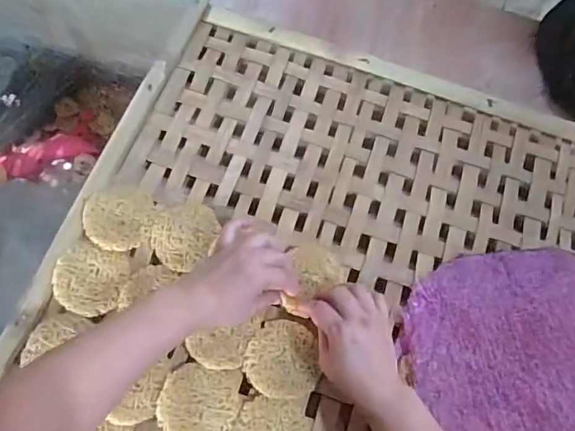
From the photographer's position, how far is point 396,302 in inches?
20.97

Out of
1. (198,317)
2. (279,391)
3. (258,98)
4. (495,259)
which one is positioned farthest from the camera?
(258,98)

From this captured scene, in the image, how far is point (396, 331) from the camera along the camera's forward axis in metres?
0.521

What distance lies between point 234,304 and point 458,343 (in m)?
0.252

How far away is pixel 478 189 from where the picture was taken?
0.595 m

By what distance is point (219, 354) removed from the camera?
498 millimetres

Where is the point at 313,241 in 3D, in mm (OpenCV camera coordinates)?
(30, 30, 550)

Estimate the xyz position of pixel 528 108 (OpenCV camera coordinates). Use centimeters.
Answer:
(32.0, -14.2, 63.5)

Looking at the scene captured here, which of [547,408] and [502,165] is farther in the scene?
[502,165]

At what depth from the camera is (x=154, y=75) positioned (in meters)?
0.610

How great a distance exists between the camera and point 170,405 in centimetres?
47.3

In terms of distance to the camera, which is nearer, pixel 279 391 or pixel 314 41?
pixel 279 391

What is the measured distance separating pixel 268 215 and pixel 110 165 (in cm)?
19.7

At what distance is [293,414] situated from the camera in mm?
484

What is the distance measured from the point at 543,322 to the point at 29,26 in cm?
153.0

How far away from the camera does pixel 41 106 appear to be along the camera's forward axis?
1396 millimetres

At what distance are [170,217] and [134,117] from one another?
0.470 feet

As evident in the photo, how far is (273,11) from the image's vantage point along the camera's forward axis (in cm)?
68.4

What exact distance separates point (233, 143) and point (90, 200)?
179 mm

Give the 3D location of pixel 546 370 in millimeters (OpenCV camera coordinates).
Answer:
(275, 165, 508)

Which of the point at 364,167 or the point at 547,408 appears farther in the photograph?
the point at 364,167

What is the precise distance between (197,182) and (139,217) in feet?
0.260

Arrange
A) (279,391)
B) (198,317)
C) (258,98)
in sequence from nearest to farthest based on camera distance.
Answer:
(198,317), (279,391), (258,98)
